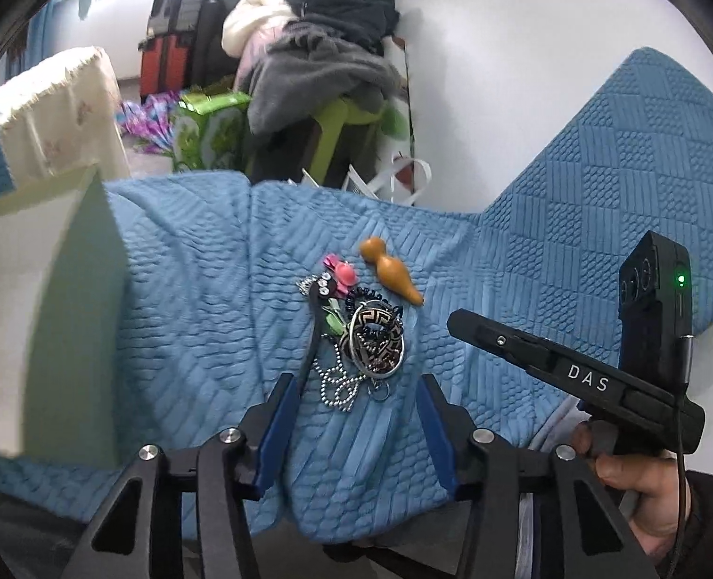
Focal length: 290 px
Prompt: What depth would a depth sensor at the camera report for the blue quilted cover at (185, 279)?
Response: 21.7 cm

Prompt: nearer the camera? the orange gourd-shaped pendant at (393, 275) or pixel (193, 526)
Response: pixel (193, 526)

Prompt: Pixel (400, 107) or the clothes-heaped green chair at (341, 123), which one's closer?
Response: the clothes-heaped green chair at (341, 123)

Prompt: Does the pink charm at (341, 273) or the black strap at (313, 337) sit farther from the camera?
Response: the pink charm

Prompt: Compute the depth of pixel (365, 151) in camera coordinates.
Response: 78.4 cm

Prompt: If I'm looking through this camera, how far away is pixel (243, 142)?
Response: 67.9 cm

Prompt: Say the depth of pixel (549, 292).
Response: 35.0 cm

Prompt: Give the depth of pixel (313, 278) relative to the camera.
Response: 26.2 cm

